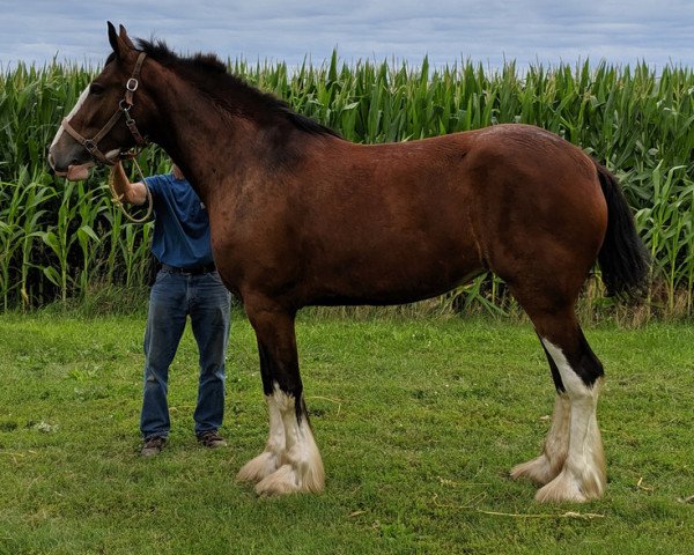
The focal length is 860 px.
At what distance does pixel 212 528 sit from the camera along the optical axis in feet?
14.3

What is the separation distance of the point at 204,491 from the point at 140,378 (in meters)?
2.68

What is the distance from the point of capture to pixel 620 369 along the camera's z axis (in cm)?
759

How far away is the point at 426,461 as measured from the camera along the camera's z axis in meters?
5.29

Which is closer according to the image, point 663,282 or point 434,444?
point 434,444

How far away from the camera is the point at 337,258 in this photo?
4496 mm

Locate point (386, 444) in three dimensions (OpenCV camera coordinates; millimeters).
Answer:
(263, 1100, 5676)

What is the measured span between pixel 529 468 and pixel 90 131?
3131mm

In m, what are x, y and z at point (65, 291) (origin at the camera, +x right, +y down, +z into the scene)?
(-3.17, 0.16, 9.70)

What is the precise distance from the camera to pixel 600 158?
398 inches

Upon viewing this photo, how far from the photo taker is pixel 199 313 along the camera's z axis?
545 cm

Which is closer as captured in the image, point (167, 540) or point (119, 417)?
point (167, 540)

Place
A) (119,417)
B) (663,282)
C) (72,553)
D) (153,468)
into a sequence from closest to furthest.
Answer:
1. (72,553)
2. (153,468)
3. (119,417)
4. (663,282)

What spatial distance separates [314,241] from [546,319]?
49.3 inches

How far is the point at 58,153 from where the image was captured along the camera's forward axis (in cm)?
477

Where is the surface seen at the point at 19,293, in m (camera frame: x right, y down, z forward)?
(-3.78, 0.18, 9.94)

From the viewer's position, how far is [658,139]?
33.2ft

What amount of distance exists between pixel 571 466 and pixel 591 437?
19cm

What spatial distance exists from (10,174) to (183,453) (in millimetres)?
6130

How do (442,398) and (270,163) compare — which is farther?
(442,398)

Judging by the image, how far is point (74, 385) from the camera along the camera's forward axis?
23.2 ft

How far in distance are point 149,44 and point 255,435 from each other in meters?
2.66

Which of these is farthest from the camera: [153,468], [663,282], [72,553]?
[663,282]
